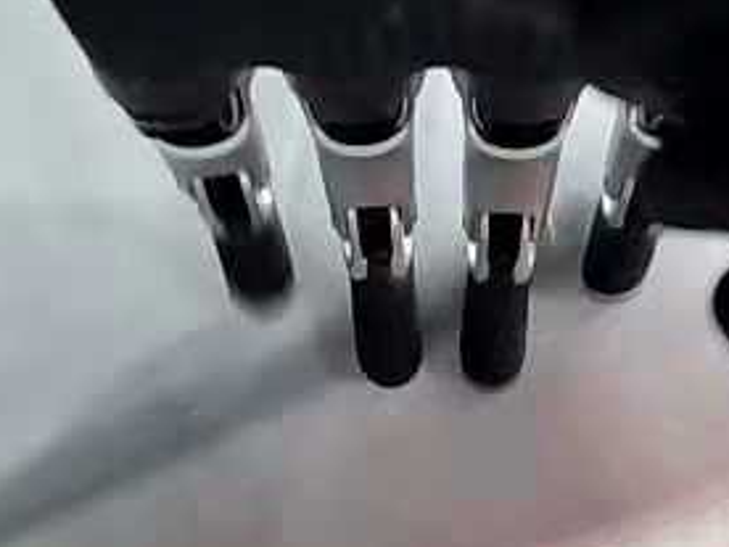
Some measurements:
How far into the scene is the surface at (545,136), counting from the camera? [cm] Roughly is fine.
12 centimeters
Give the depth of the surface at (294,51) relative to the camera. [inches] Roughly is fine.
3 inches
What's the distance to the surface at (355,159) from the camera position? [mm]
126 millimeters
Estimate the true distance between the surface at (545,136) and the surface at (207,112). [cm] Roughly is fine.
5 centimeters
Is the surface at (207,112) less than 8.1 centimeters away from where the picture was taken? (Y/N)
N
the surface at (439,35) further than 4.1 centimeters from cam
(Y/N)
Y
